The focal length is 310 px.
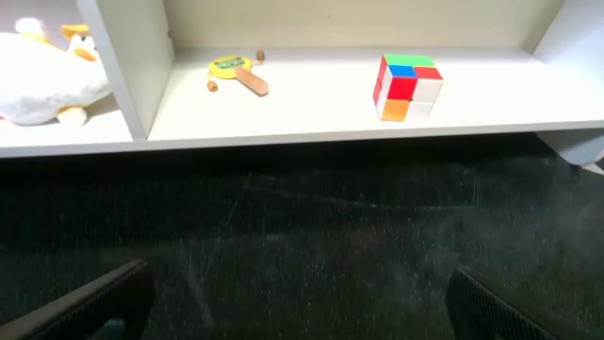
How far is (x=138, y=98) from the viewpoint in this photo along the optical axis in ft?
0.93

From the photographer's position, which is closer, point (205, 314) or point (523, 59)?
point (205, 314)

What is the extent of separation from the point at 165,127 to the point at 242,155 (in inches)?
4.06

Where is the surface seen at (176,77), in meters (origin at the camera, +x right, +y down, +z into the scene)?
(-0.154, -0.116, 0.374)

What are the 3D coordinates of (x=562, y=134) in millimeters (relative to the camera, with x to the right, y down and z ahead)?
(341, -51, 401)

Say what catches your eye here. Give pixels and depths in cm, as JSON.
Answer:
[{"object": "cube", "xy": [407, 85], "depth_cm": 29.1}, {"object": "shelf", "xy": [311, 108], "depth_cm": 33.7}]

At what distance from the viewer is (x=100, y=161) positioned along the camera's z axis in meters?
0.36

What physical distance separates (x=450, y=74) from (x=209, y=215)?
1.139 feet

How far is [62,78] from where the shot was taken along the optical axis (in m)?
0.28

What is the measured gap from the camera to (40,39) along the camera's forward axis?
0.29 metres

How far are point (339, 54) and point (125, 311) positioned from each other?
0.41 meters

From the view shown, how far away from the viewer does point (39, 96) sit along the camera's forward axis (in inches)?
10.94

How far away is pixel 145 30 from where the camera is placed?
12.41 inches

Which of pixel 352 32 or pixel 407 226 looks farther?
pixel 352 32

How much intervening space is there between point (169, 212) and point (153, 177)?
5.2 centimetres

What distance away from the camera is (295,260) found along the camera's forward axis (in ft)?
1.00

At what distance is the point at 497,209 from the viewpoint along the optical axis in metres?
0.34

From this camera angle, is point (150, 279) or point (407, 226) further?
point (407, 226)
